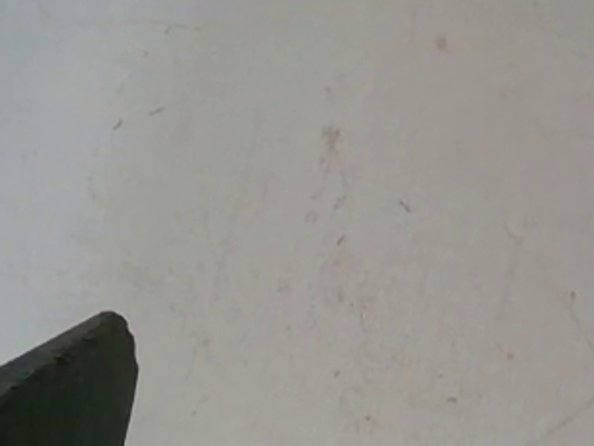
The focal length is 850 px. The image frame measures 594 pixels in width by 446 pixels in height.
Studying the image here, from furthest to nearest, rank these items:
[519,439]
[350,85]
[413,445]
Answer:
[350,85] → [413,445] → [519,439]

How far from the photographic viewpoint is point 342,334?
40.2cm

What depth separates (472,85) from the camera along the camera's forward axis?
0.379 meters

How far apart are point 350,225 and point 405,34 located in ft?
0.312

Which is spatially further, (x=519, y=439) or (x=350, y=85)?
(x=350, y=85)

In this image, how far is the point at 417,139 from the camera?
0.392 meters

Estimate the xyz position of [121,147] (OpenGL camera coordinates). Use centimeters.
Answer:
(-10.1, 4.4, -50.9)

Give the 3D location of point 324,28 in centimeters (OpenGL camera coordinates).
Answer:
(1.5, 9.9, -43.2)

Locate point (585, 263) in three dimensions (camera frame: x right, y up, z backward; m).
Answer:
(0.118, -0.016, -0.337)

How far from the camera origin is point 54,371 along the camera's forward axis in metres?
0.119

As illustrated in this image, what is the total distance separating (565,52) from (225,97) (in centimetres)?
18.9

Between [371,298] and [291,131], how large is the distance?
0.099 meters

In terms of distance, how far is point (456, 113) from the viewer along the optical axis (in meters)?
0.381

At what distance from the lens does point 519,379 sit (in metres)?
0.347

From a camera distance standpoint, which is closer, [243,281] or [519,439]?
[519,439]

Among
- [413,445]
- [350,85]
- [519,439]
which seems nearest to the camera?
[519,439]

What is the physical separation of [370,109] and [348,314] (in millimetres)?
99

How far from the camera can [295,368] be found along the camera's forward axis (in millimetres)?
416

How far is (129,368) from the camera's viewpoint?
15.1 centimetres

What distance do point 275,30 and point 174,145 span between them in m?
0.087

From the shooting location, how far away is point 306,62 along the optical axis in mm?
436

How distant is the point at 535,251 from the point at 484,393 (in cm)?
6.4
